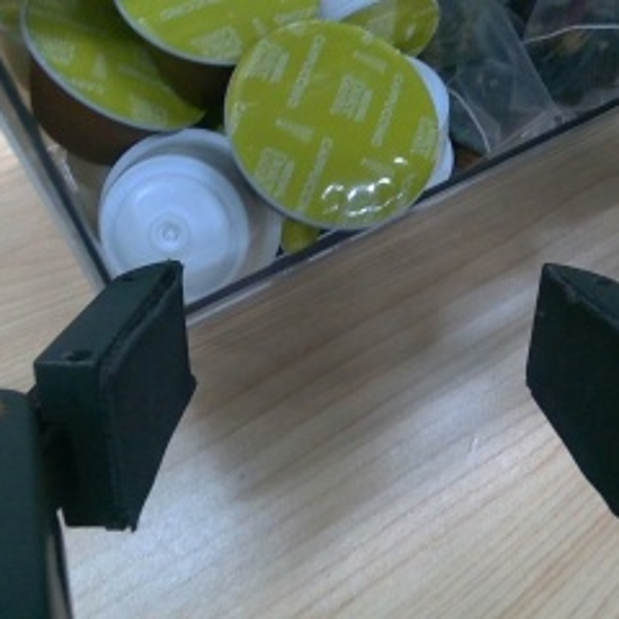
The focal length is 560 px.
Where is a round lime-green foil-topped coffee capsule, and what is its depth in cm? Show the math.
Position in the image: (331, 109)
Edge pixels: (254, 47), (409, 202)
Size in pixels = sqrt((409 - 254)**2 + (202 - 47)**2) = 219 px
Physical size ~ 5.1 cm
Depth = focal length * physical size / size in pixels = 560 * 5.1 / 219 = 13.0 cm
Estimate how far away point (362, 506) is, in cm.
17.6
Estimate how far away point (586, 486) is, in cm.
17.9
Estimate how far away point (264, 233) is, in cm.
13.4
